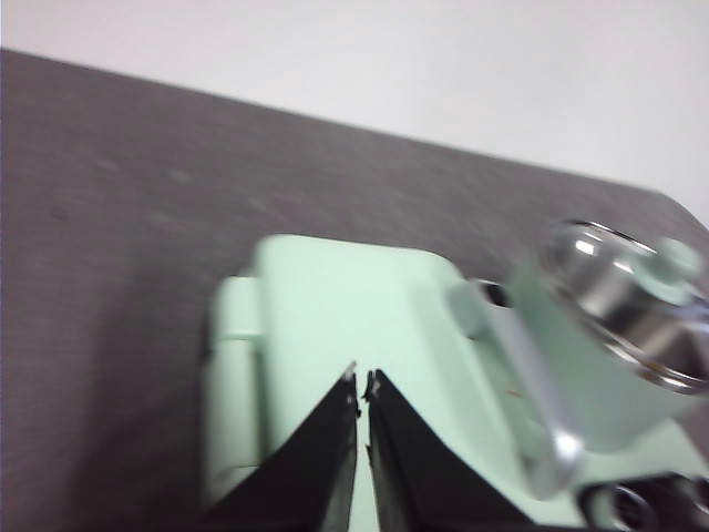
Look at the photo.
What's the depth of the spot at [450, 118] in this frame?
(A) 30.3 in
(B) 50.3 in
A
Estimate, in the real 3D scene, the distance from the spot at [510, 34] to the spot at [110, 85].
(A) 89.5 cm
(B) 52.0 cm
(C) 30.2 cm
B
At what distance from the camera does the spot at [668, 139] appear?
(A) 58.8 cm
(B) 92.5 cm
B
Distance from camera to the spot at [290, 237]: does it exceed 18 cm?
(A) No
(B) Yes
B
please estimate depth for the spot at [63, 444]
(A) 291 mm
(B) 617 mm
A
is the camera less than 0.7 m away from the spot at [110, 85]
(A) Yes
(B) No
A
